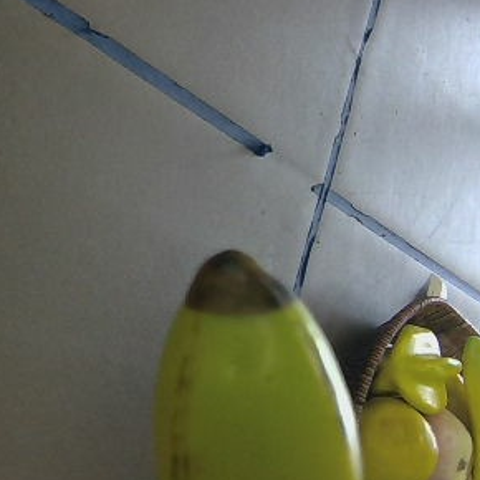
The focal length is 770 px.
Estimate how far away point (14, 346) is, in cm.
38.9
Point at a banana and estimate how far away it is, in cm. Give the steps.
Pixel: (255, 426)
Edge pixels: (158, 397), (348, 397)
Apparent span = 348 - 158 = 190 px
Real span ~ 3.1 cm
Depth = focal length * real span / apparent span = 770 * 3.1 / 190 = 12.6 cm
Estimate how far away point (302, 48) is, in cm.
55.6
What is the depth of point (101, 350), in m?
0.434
